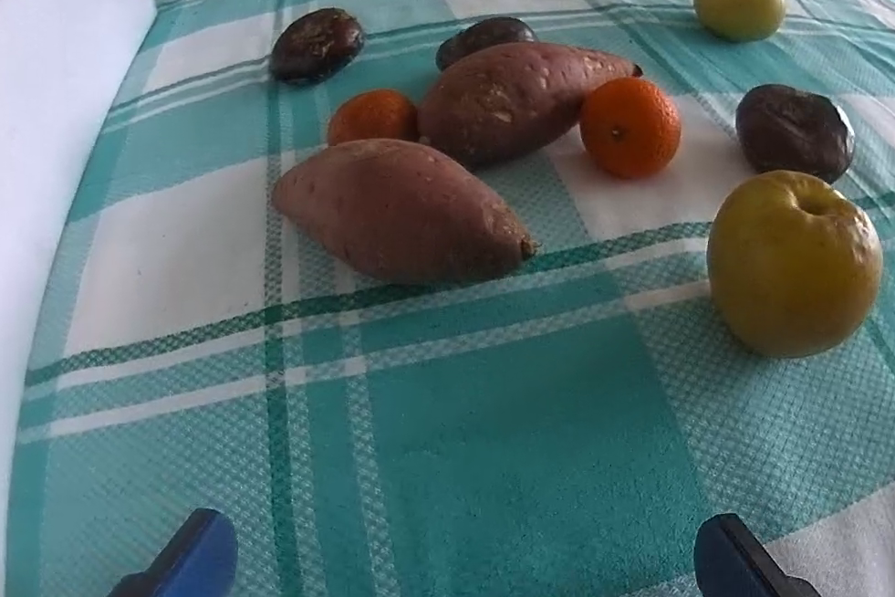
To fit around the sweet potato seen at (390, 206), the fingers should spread 4 centimetres.
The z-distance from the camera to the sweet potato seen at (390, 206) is 14 centimetres.
